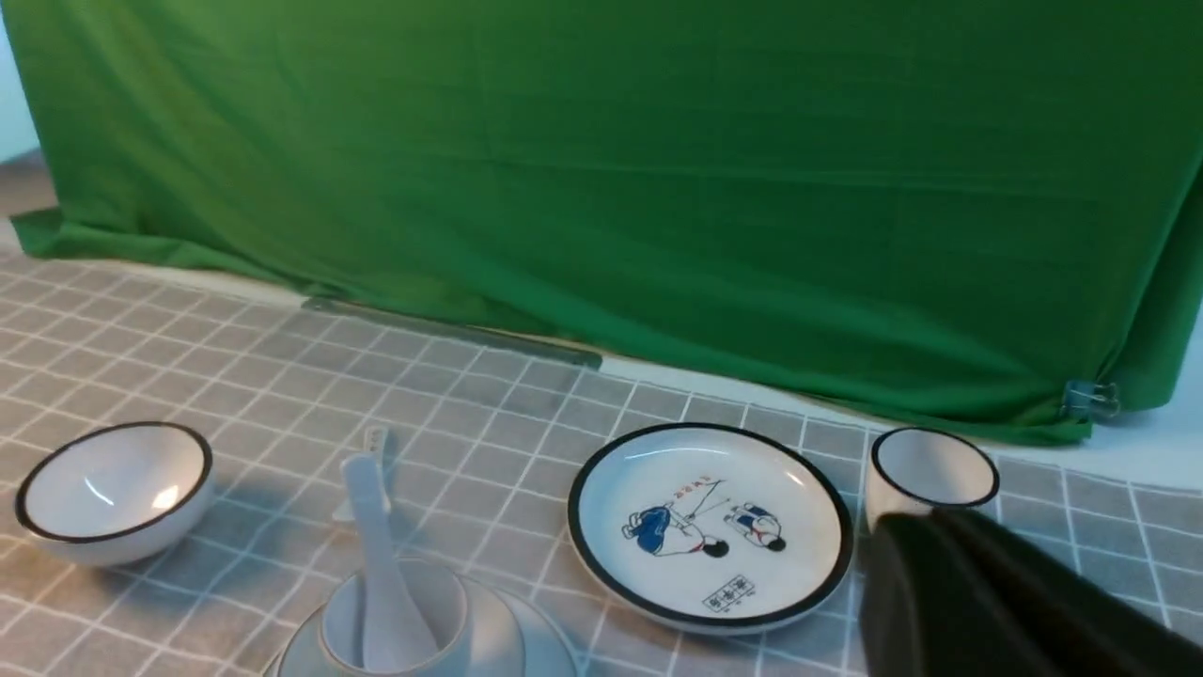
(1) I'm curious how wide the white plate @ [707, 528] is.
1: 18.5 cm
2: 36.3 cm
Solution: 1
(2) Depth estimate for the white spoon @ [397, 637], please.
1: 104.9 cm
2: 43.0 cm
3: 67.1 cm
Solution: 2
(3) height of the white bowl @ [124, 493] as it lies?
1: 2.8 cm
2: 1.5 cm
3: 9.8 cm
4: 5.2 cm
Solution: 4
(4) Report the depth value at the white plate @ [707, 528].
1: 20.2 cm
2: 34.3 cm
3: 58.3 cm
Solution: 3
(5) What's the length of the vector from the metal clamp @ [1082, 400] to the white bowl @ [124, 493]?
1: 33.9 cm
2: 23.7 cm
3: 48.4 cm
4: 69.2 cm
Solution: 4
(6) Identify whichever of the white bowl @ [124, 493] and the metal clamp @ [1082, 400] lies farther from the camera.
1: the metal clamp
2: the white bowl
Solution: 1
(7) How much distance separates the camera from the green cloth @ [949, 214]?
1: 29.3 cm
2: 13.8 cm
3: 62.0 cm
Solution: 3
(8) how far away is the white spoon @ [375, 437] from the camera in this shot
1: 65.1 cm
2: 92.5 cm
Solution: 1
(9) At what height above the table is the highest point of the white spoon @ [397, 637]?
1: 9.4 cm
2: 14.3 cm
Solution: 2
